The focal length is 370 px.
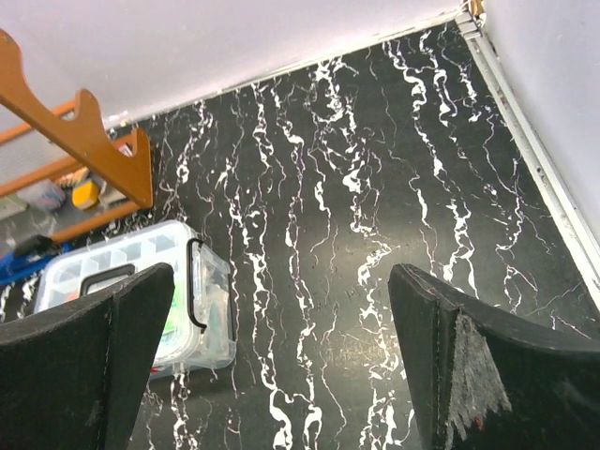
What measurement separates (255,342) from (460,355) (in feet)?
1.434

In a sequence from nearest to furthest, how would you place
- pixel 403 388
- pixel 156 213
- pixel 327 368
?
pixel 403 388, pixel 327 368, pixel 156 213

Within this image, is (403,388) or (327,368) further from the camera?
(327,368)

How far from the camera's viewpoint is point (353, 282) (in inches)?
19.41

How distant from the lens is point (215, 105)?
2.412ft

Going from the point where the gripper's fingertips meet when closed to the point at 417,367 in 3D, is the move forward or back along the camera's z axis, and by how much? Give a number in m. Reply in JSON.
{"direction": "back", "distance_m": 0.033}

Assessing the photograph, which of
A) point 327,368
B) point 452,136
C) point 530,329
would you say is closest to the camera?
point 530,329

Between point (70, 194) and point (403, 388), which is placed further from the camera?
point (70, 194)

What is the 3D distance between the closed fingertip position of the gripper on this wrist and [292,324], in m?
0.360

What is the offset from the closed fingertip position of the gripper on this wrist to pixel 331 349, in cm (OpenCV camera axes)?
(4.7, 13.5, 31.3)

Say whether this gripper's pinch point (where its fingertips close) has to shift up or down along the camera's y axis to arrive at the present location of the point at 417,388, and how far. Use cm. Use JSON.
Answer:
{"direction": "down", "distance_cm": 3.4}

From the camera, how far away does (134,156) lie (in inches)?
26.03

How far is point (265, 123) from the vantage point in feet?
2.204

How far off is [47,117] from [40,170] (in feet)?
0.332

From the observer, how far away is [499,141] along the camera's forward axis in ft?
1.717

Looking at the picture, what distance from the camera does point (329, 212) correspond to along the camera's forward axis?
551mm

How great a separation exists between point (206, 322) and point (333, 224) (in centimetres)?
22.1

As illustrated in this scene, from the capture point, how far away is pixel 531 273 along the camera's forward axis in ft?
1.428

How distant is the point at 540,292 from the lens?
42.3cm

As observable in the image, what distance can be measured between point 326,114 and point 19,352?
2.035 feet

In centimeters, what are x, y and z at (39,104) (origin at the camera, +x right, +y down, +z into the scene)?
(-33.7, -16.0, 47.1)

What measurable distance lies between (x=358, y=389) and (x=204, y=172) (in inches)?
17.39

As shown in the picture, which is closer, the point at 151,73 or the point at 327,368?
the point at 327,368

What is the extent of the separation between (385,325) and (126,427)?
1.276 ft

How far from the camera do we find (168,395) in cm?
49.7

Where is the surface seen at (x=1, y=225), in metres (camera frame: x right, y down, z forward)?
(-0.620, -0.006, 0.755)

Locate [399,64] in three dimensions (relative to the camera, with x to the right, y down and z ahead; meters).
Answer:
(0.174, -0.288, 0.643)
